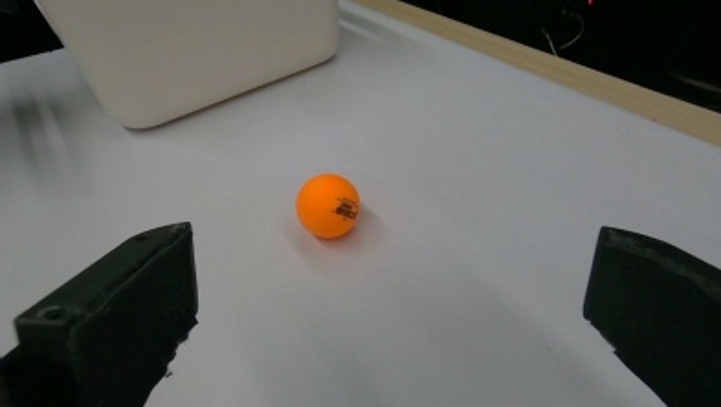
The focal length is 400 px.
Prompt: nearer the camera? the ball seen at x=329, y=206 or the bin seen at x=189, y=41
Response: the ball

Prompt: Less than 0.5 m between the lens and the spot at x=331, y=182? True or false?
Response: true

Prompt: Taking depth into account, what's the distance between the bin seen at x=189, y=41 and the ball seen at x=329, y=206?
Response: around 0.206 m

